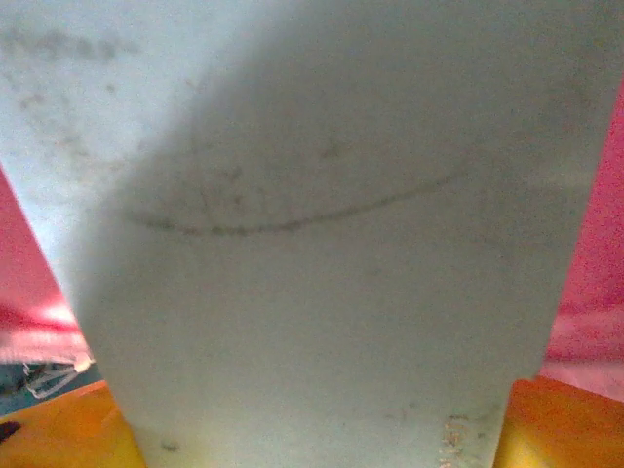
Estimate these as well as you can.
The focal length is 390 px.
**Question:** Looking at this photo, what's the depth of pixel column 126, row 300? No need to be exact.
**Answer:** ~2 in

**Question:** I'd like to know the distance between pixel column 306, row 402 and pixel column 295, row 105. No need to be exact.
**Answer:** ~2 in

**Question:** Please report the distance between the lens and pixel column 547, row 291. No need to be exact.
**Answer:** ~2 in

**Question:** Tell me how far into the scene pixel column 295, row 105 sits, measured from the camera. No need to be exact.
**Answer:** ~2 in

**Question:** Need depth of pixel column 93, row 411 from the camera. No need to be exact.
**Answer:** ~3 in

